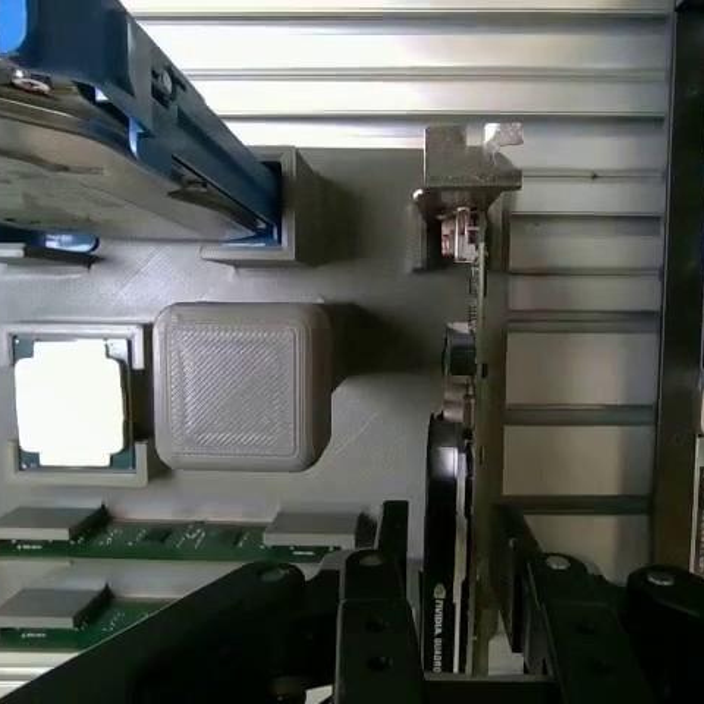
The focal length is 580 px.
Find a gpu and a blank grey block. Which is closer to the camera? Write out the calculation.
Gpu: at (448, 470), depth: about 16.4 cm
Blank grey block: at (241, 385), depth: about 9.5 cm
Comparison: 9.5 < 16.4
Closer: blank grey block
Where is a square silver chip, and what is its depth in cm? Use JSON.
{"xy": [74, 405], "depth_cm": 22.4}
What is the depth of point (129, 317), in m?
0.236
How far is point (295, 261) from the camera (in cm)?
19.8
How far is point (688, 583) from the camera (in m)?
0.100
